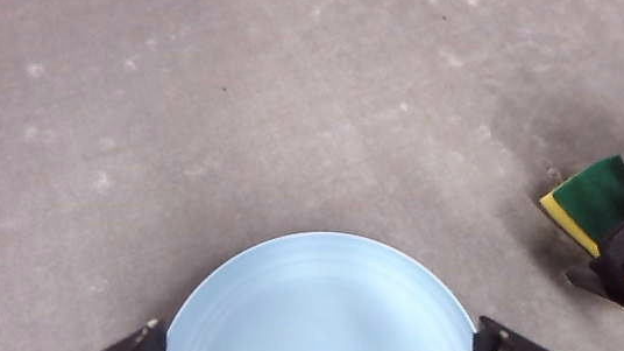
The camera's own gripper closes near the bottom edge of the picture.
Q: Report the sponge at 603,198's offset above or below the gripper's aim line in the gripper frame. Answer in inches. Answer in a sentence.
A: You'd move 1.6 inches down.
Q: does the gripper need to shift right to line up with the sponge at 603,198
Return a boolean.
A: True
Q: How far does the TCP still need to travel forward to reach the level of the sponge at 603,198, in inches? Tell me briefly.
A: About 9.8 inches, forward only.
